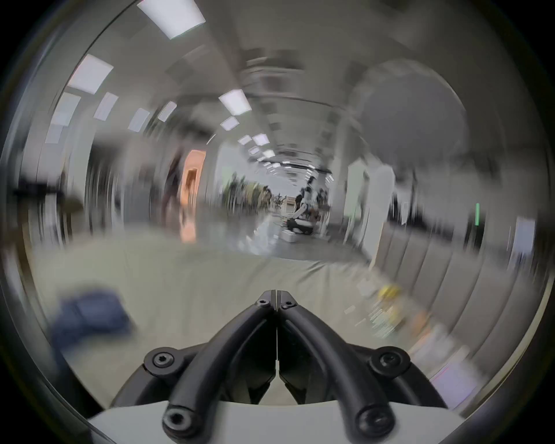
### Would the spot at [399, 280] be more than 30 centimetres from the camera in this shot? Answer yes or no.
yes

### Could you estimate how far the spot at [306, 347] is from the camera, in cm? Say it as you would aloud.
six centimetres

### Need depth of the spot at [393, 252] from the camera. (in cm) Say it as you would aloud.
eighty-three centimetres

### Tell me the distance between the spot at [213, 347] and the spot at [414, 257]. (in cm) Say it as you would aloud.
ninety-three centimetres

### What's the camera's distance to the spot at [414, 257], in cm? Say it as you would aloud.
sixty-three centimetres

